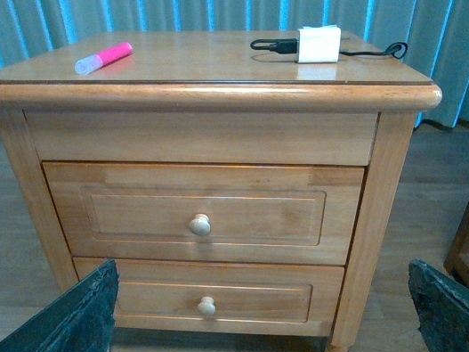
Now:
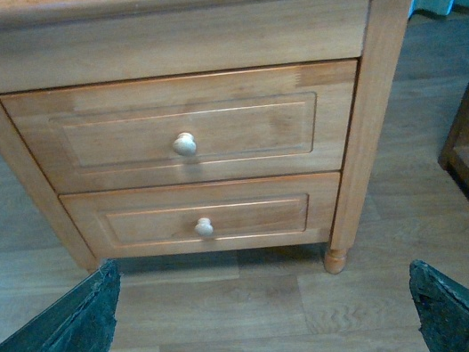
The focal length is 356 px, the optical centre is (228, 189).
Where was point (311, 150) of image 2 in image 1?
[317, 243]
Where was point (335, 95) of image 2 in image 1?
[343, 196]
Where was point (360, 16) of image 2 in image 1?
[369, 133]
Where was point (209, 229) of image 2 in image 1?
[212, 309]
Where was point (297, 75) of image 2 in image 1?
[310, 175]
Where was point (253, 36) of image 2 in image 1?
[273, 139]
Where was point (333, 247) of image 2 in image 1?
[334, 343]
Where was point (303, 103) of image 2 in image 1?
[313, 200]
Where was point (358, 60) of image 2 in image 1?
[365, 168]
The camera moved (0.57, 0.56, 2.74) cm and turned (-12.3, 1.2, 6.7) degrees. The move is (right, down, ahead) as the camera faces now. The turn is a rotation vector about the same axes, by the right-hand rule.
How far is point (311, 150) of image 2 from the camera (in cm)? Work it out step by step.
Same point in image 1: (317, 243)
Lens distortion: small
With the camera's turn undone = (317, 243) rotated by (12.3, -1.2, -6.7) degrees = (310, 156)
Shift in y = 156 - 150 = 6 px, too small to triangulate
Depth: about 42.1 cm
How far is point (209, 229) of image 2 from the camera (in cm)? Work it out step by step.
Same point in image 1: (212, 309)
Lens distortion: small
With the camera's turn undone = (212, 309) rotated by (12.3, -1.2, -6.7) degrees = (215, 230)
Shift in x = 215 - 209 = 6 px, too small to triangulate
Depth: about 49.4 cm
